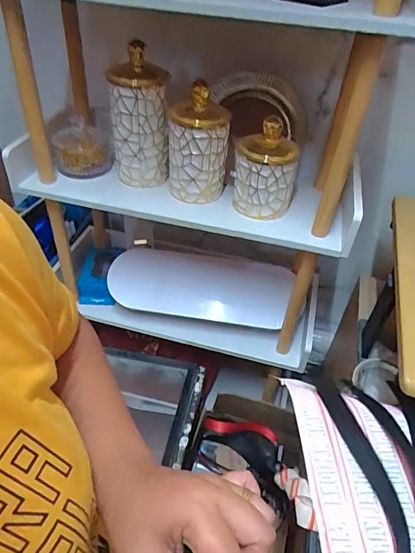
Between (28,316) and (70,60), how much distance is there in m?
0.57

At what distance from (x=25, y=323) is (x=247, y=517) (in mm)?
178

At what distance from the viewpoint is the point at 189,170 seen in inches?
25.32

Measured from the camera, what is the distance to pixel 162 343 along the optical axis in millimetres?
1002

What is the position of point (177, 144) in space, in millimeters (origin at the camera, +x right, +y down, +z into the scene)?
(-45, -199, 619)

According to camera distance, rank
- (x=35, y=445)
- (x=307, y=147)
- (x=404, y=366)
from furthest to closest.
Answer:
(x=307, y=147) > (x=404, y=366) > (x=35, y=445)

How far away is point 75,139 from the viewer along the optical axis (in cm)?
70.8

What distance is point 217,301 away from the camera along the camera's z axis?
85.0 centimetres

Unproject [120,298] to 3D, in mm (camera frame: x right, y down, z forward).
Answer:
(-179, 46, 846)

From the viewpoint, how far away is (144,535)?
0.25 metres

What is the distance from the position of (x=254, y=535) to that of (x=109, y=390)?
0.590 feet

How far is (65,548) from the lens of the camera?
0.23m

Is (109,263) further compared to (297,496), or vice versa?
(109,263)

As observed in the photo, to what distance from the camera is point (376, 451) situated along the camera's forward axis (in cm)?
42.6

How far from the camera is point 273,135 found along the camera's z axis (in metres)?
0.60

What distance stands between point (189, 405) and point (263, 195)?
0.50 meters

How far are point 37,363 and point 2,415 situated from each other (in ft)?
0.13

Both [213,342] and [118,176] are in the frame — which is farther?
[213,342]

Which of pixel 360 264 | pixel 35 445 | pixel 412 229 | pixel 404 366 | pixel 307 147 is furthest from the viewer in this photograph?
pixel 360 264

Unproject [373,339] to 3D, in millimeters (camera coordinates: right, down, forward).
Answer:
(284, 108, 704)

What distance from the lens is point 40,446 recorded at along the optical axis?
9.06 inches

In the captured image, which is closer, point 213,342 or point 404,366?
point 404,366

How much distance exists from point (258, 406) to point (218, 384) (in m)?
0.12
